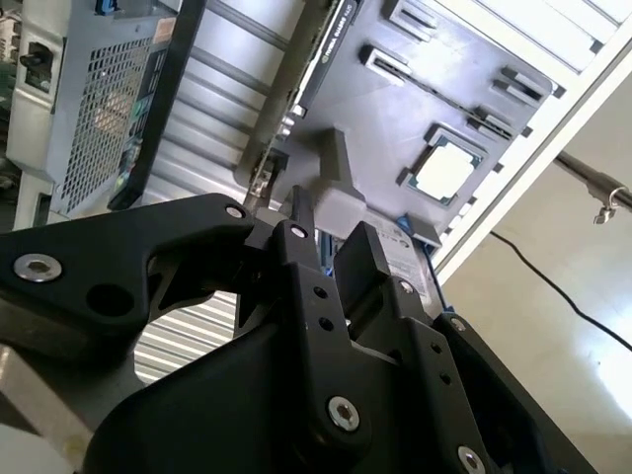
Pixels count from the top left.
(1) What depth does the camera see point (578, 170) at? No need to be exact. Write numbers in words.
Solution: twenty-one inches
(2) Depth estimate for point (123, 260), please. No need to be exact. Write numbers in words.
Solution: three inches
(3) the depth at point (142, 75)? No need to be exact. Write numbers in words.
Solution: eleven inches
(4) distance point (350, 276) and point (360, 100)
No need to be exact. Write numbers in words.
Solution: nine inches
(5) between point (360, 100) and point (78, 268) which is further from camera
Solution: point (360, 100)
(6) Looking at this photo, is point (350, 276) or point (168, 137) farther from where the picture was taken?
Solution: point (168, 137)
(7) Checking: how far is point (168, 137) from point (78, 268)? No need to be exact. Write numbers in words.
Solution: thirteen inches
